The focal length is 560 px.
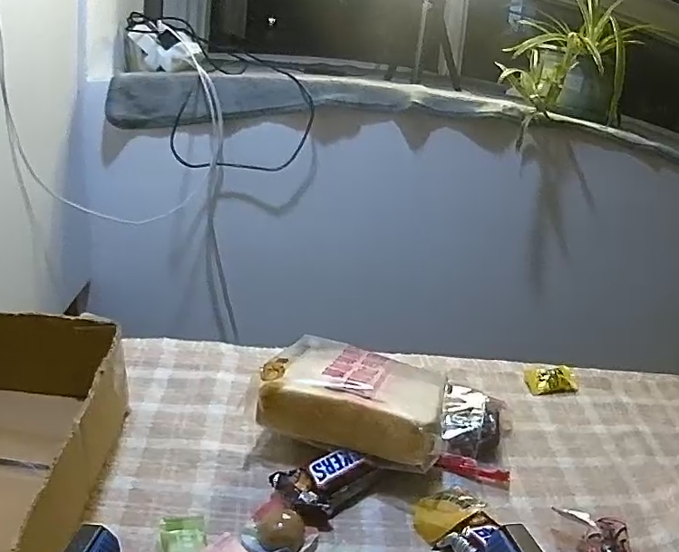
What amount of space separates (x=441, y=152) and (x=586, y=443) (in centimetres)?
51.2

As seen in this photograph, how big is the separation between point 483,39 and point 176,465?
4.689ft

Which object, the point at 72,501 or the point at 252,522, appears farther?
the point at 252,522

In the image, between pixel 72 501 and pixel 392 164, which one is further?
pixel 392 164

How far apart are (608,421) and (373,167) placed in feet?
1.639

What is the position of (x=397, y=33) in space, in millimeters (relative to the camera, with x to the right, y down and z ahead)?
(163, -675, 1434)

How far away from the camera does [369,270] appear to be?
2.766ft

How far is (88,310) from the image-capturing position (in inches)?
33.37

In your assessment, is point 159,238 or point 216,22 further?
point 216,22

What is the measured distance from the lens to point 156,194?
2.577 ft

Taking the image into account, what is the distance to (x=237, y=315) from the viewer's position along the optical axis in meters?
0.861

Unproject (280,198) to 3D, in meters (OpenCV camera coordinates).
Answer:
(-0.083, -0.112, 0.800)

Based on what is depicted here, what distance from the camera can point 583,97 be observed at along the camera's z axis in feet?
2.500

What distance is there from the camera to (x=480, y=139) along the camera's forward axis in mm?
780

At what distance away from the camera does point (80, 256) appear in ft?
2.546

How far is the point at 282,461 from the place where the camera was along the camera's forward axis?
1.061ft

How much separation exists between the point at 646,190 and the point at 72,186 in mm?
877
